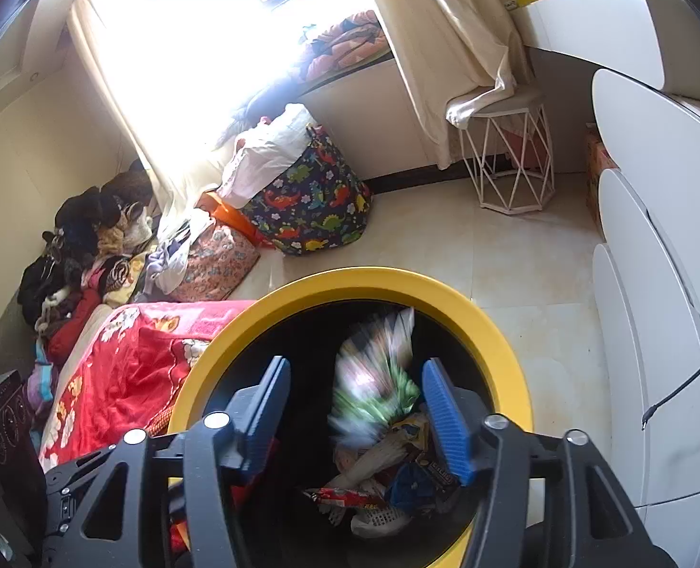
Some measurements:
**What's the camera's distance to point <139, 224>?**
144.1 cm

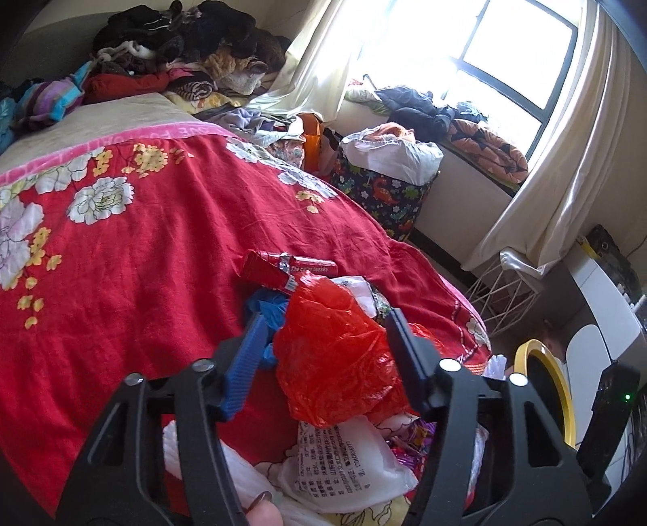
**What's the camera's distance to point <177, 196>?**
27.7 cm

